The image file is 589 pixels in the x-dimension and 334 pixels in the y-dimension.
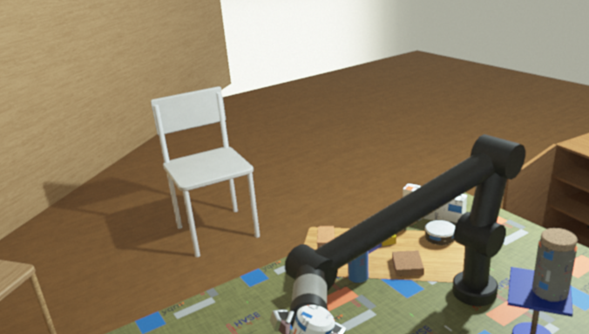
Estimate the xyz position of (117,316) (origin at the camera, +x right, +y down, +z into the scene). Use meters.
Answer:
(-0.884, 0.749, 2.659)

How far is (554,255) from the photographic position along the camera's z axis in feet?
3.191

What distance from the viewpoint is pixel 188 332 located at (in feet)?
3.982

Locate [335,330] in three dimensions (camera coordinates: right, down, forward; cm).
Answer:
(7.4, 29.9, 95.8)

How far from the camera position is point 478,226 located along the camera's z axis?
3.781 feet

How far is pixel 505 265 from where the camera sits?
1.344m

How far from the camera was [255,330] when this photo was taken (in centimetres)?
120.3

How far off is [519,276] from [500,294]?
16.5 cm

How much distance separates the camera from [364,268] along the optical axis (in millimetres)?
1307

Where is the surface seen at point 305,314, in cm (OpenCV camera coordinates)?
(1.8, 24.4, 87.1)

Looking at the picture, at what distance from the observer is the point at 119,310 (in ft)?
8.883

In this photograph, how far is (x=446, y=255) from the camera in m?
1.406

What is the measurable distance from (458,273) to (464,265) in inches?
2.59

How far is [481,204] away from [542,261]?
7.42 inches

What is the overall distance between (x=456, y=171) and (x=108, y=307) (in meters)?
2.195

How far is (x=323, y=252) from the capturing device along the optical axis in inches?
43.49

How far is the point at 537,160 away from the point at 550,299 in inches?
52.81

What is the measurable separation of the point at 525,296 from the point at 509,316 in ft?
0.512
